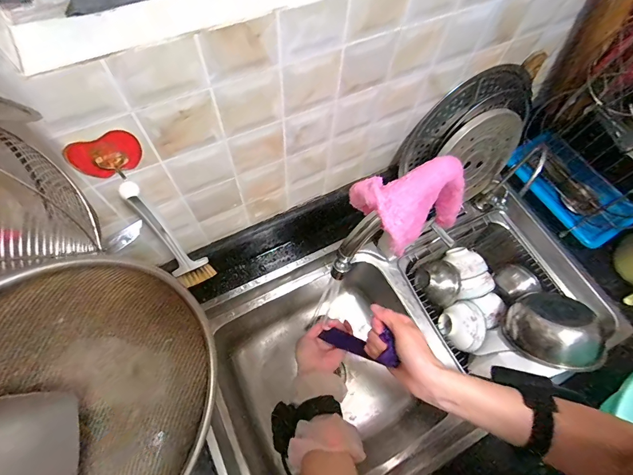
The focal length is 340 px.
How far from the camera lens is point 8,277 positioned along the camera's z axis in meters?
0.149

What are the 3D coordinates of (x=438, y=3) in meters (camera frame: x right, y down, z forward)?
(0.137, -0.262, 0.376)

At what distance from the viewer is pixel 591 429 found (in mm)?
358

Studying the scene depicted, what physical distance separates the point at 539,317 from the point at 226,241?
60.5 centimetres

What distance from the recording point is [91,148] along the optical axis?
1.031 feet

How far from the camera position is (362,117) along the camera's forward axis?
47.2 centimetres

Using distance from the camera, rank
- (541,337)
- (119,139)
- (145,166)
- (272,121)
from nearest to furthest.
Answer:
(119,139) → (145,166) → (272,121) → (541,337)

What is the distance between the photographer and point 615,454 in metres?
0.337

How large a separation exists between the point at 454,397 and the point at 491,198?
50.9 centimetres

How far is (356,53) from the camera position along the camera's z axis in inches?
14.61

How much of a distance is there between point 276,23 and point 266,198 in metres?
0.285

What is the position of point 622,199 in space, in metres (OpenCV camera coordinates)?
(0.650, -0.081, 0.712)

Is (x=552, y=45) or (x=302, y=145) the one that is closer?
(x=302, y=145)

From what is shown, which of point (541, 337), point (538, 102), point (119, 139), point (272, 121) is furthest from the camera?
point (538, 102)

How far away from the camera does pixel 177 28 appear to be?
10.59 inches

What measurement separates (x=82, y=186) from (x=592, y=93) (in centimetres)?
79.5

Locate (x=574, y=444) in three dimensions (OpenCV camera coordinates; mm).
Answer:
(276, 222, 359)

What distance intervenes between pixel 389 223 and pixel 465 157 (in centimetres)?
39.4

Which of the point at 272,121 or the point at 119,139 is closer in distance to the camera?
the point at 119,139

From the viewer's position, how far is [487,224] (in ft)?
2.622

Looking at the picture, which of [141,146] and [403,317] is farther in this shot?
[403,317]

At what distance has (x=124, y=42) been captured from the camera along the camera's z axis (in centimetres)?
25.8

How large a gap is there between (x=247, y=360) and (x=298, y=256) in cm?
28.8
